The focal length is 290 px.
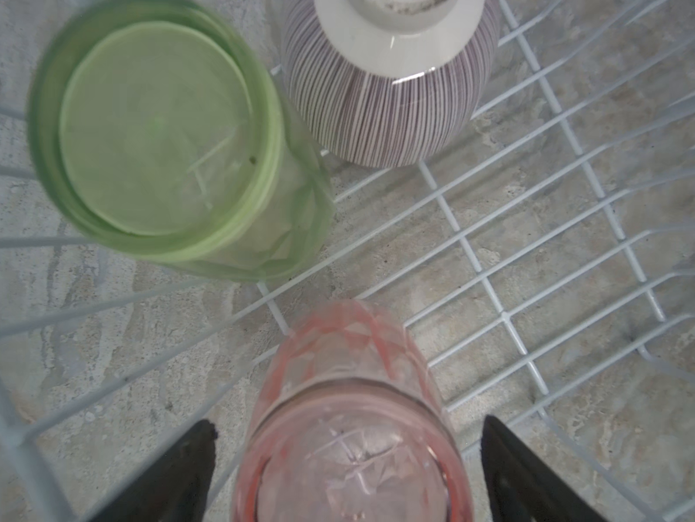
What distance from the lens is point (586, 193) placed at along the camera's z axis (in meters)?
0.193

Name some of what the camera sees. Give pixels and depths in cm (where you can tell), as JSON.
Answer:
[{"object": "dish rack", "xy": [519, 279], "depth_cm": 19.1}, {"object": "pink tumbler", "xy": [339, 353]}]

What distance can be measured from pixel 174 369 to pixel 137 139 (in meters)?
0.154

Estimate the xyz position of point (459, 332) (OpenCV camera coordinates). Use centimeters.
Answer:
(7.2, 4.3, 18.9)

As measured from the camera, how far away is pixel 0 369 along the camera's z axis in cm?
18.1

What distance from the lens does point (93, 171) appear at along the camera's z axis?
2.96 inches

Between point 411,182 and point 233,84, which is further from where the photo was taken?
point 411,182

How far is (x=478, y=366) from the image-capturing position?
7.45 inches

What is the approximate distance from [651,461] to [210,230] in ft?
0.958

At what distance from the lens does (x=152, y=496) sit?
2.51 inches

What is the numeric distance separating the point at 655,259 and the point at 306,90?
23.8 cm

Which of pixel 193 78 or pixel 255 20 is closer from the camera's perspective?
pixel 193 78

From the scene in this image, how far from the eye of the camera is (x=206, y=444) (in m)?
0.086

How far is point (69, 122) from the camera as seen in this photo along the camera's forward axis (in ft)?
0.245

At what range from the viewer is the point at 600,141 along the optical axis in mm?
193

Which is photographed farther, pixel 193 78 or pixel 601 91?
pixel 601 91

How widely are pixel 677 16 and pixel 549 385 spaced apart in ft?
0.776

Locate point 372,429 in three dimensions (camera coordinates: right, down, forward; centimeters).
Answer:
(0.6, 4.0, 7.4)
